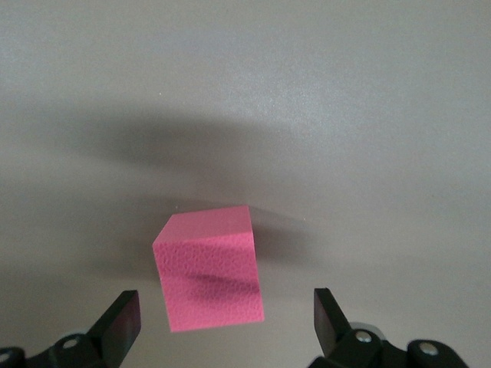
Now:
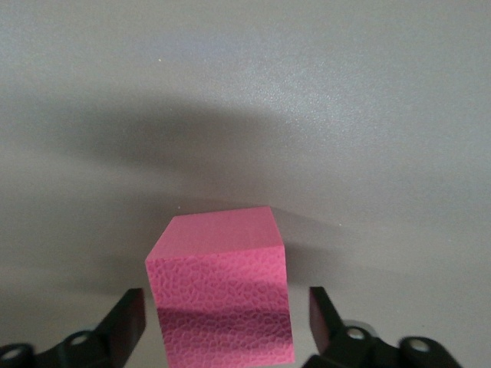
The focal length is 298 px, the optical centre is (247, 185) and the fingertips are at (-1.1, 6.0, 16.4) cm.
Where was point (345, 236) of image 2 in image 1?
[309, 228]
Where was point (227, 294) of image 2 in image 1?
[212, 268]
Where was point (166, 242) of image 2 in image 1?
[167, 231]
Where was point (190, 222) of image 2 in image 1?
[185, 217]
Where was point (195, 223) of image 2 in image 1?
[188, 218]
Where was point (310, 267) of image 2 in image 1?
[281, 253]
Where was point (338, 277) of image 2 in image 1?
[305, 262]
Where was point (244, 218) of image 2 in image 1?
[227, 214]
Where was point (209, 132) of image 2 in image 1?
[201, 140]
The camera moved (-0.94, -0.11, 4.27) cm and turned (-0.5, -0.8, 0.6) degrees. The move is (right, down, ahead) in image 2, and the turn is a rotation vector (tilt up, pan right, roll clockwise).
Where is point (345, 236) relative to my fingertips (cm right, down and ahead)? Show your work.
In image 1: (309, 228)
Lens distortion: small
Without the rotation = (309, 228) rotated by (0.5, 0.8, -0.6) degrees = (314, 225)
Parallax in x = 314 − 345 = -31 px
Pixels from centre = 314 − 247 = 67 px
Depth = (focal length × move right − pixels from centre × move ahead) / parallax = (298 × (-0.94) − 67 × 4.27) / (-31) = (-280.12 − 286.09) / (-31) = -566.21 / (-31) = 18.3 cm
Right of the camera = (x − centre x) × depth / focal length = (345 − 247) × 18.3 / 298 = 6.0 cm
Down from the camera = (y − centre y) × depth / focal length = (236 − 185) × 18.3 / 298 = 3.1 cm
From the fingertips = (right, down, depth) − fingertips = (6.0, 3.1, 18.3) − (-1.1, 6.0, 16.4) = (7.1, -2.9, 1.9) cm
Would closing now pinch that exact spot? no
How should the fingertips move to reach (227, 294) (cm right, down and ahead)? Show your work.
In image 1: (212, 268)
Lens distortion: small
Without the rotation = (212, 268) rotated by (0.5, 0.8, -0.6) degrees = (217, 265)
Parallax in y = 265 − 294 = -29 px
Pixels from centre = 265 − 185 = 80 px
Depth = (focal length × move down − pixels from centre × move ahead) / parallax = (298 × (-0.11) − 80 × 4.27) / (-29) = (-32.78 − 341.6) / (-29) = -374.38 / (-29) = 12.9 cm
Right of the camera = (x − centre x) × depth / focal length = (227 − 247) × 12.9 / 298 = -0.9 cm
Down from the camera = (y − centre y) × depth / focal length = (294 − 185) × 12.9 / 298 = 4.7 cm
From the fingertips = (right, down, depth) − fingertips = (-0.9, 4.7, 12.9) − (-1.1, 6.0, 16.4) = (0.2, -1.3, -3.5) cm
Would closing now pinch that exact spot? maybe
